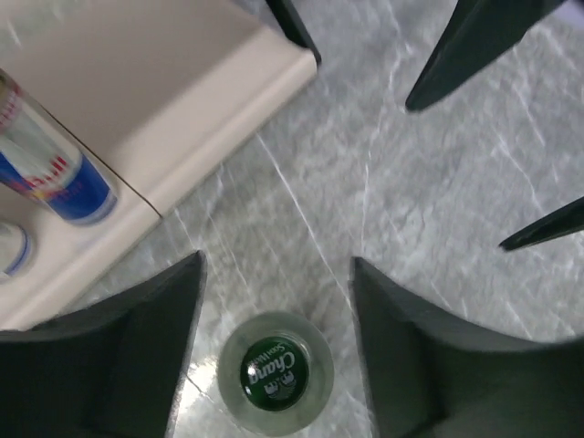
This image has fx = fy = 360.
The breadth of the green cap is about 2.6 cm.
